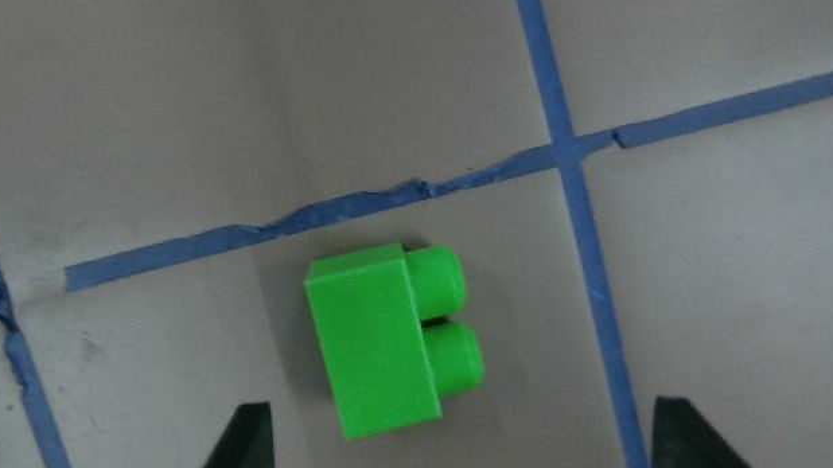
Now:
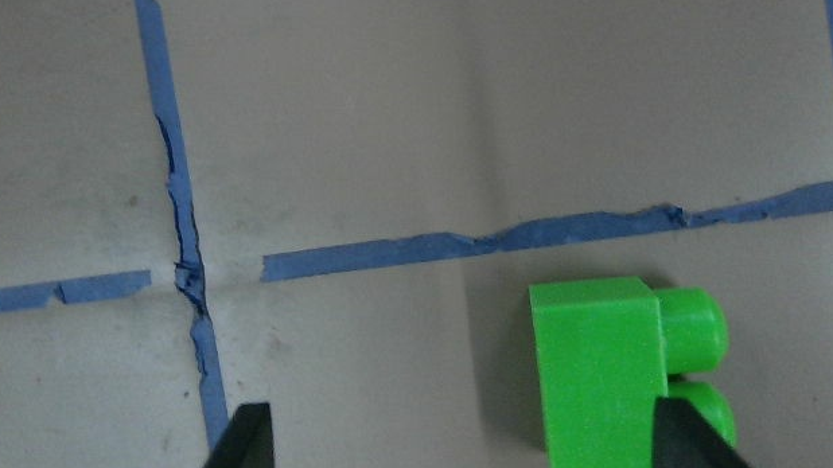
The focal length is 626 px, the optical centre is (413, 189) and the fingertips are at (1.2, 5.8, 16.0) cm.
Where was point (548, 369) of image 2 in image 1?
[324, 330]
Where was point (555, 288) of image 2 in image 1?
[331, 261]
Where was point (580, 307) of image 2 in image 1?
[342, 275]
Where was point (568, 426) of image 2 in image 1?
[347, 375]
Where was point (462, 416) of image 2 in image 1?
[270, 383]
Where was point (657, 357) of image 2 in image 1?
[409, 307]
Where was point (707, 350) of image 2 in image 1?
[448, 295]
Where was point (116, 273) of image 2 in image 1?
out of view
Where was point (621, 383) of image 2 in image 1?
[384, 332]
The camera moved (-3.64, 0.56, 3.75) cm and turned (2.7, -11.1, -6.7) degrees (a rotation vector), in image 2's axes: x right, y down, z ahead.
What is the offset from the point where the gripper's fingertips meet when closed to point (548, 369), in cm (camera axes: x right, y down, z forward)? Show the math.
In image 1: (324, 330)
Lens distortion: small
Without the rotation = (324, 330) rotated by (-2.7, 11.1, 6.7) degrees = (428, 355)
Parallax in x = 428 − 548 = -120 px
Pixels from centre = 428 − 413 = 15 px
Depth = (focal length × move right − pixels from centre × move ahead) ÷ parallax = (626 × (-3.64) − 15 × 3.75) ÷ (-120) = (-2278.64 − 56.25) ÷ (-120) = -2334.89 ÷ (-120) = 19.5 cm
Right of the camera = (x − centre x) × depth ÷ focal length = (548 − 413) × 19.5 ÷ 626 = 4.2 cm
Down from the camera = (y − centre y) × depth ÷ focal length = (369 − 189) × 19.5 ÷ 626 = 5.6 cm
Offset = (right, down, depth) − fingertips = (4.2, 5.6, 19.5) − (1.2, 5.8, 16.0) = (3.0, -0.2, 3.5) cm
If I closed now, would that point be between the fingertips? no
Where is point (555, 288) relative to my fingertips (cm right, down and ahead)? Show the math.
In image 1: (331, 261)
Lens distortion: small
Without the rotation = (331, 261) rotated by (-2.7, 11.1, 6.7) degrees = (443, 287)
Parallax in x = 443 − 555 = -112 px
Pixels from centre = 443 − 413 = 30 px
Depth = (focal length × move right − pixels from centre × move ahead) ÷ parallax = (626 × (-3.64) − 30 × 3.75) ÷ (-112) = (-2278.64 − 112.5) ÷ (-112) = -2391.14 ÷ (-112) = 21.3 cm
Right of the camera = (x − centre x) × depth ÷ focal length = (555 − 413) × 21.3 ÷ 626 = 4.8 cm
Down from the camera = (y − centre y) × depth ÷ focal length = (288 − 189) × 21.3 ÷ 626 = 3.4 cm
Offset = (right, down, depth) − fingertips = (4.8, 3.4, 21.3) − (1.2, 5.8, 16.0) = (3.6, -2.4, 5.3) cm
If I closed now, would that point be between the fingertips? no
